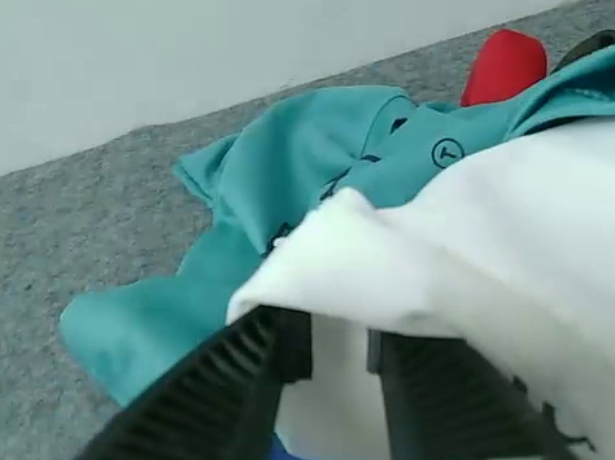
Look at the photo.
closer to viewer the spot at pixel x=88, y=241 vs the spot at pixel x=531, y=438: the spot at pixel x=531, y=438
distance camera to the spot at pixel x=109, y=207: 0.35 m
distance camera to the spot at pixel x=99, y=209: 0.35 m
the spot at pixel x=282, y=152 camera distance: 0.29 m
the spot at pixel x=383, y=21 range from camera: 0.37 m
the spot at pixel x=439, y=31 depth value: 0.38 m
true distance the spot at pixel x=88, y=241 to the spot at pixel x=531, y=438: 0.30 m
